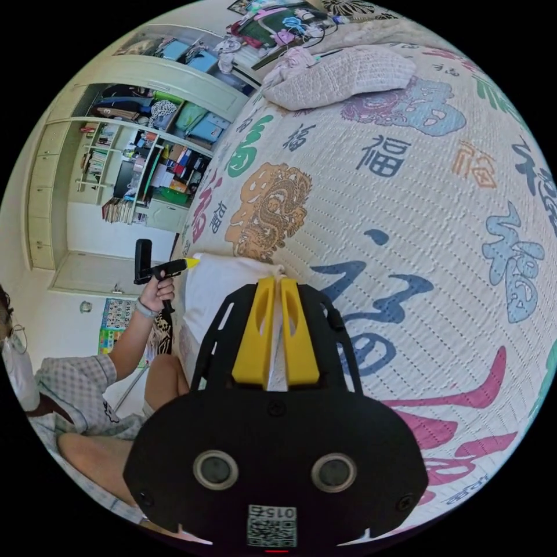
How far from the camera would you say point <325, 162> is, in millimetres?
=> 144
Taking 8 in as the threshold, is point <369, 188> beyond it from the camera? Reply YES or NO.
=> NO
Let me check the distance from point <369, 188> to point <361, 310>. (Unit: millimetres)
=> 102
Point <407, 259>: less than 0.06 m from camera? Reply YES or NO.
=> NO
